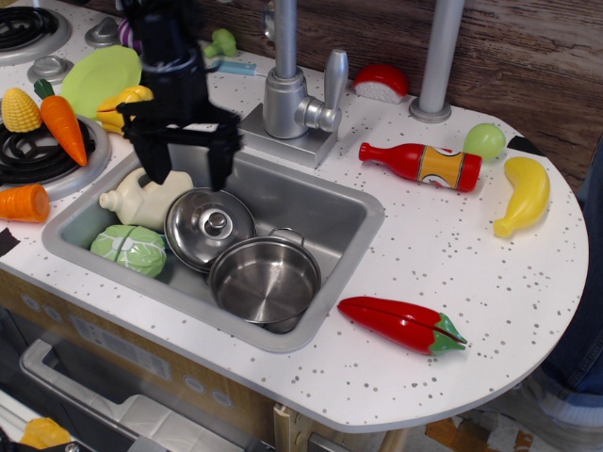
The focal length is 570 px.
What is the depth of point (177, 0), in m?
0.401
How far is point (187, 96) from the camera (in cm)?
42.1
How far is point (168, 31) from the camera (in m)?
0.388
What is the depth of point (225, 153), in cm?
44.6
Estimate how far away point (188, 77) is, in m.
0.420
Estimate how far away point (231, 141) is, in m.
0.444
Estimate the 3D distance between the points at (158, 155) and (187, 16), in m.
0.132
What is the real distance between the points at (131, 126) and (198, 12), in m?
0.106
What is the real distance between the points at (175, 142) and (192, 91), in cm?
4.8
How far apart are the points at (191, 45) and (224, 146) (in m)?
0.077
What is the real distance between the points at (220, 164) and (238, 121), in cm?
3.8
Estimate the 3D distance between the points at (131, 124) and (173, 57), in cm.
8.5
